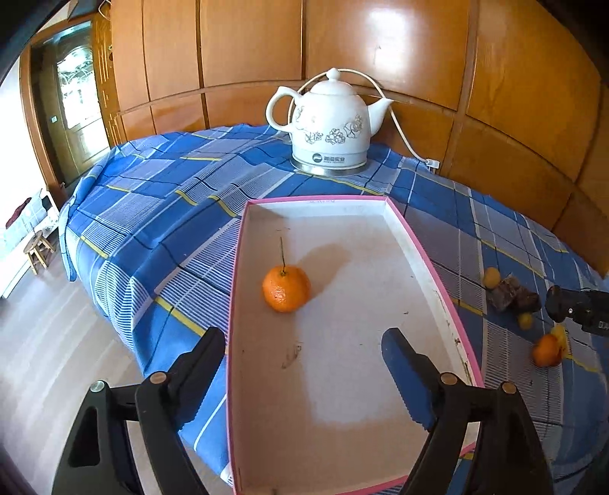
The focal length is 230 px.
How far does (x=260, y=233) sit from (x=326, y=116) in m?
0.230

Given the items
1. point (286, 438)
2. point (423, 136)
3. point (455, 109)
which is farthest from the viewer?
point (423, 136)

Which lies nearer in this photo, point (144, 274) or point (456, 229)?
point (144, 274)

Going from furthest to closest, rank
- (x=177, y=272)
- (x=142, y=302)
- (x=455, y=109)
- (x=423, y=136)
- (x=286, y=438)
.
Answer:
(x=423, y=136) > (x=455, y=109) > (x=177, y=272) > (x=142, y=302) > (x=286, y=438)

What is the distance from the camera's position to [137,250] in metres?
0.259

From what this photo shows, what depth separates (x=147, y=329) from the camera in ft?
0.639

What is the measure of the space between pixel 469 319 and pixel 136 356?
35.3 cm

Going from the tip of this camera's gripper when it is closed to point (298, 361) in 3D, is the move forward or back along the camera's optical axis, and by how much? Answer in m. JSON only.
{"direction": "forward", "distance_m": 0.045}

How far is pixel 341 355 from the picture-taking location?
0.589ft

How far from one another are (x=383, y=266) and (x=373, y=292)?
0.127 ft

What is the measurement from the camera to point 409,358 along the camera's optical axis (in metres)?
0.084

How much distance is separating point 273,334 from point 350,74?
56.0cm

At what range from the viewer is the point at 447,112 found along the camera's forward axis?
0.365 m

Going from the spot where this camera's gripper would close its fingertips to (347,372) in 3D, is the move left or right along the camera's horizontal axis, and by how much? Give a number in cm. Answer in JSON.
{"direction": "right", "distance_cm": 3.6}

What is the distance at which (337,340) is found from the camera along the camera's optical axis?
0.189 meters

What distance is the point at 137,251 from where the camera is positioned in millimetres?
259

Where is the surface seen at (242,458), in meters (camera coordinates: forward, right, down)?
(0.117, -0.041, 0.133)

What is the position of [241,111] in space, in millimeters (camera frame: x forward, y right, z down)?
(597, -190, -479)

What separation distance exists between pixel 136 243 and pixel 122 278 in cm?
6.0

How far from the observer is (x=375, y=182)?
15.00 inches

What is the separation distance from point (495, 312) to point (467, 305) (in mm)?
48

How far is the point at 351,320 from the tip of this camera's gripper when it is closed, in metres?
0.085

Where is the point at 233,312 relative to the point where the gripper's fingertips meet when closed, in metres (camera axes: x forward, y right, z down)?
(0.048, -0.055, 0.003)

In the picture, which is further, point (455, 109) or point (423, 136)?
point (423, 136)

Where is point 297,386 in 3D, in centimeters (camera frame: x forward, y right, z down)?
(16.2, -0.4, 9.2)

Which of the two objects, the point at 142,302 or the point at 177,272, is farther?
the point at 177,272

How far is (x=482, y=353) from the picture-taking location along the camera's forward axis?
173 millimetres
